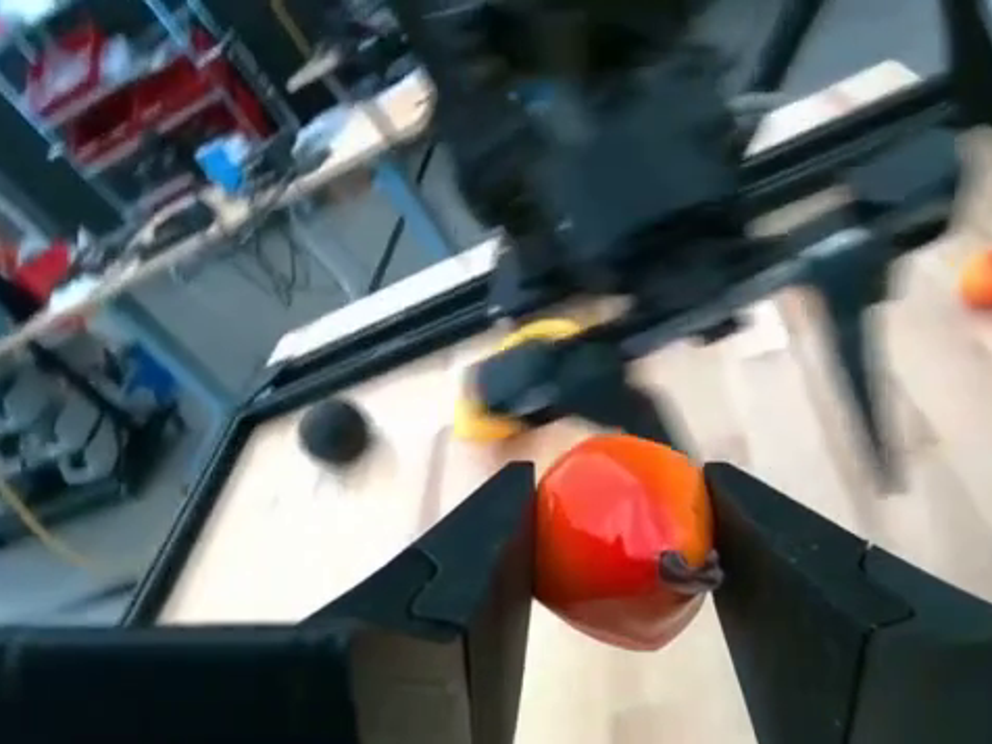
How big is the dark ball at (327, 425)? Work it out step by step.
True span: about 5.8 cm
Opposite edges: (310, 408), (359, 457)
Span in pixels = sqrt((359 - 310)^2 + (457 - 408)^2) = 69 px
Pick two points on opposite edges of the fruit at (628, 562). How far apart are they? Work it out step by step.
True span: about 3.1 cm
Opposite edges: (628, 436), (628, 647)
Span in pixels = 647 - 436 = 211 px
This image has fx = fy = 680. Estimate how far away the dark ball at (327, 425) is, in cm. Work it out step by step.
Distance = focal length * true span / span in pixels = 680 * 5.8 / 69 = 57.2 cm
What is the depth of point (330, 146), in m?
1.99
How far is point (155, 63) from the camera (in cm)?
429.5
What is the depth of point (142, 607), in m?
0.54
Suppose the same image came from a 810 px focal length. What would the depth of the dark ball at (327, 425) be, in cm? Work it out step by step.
Distance = focal length * true span / span in pixels = 810 * 5.8 / 69 = 68.1 cm
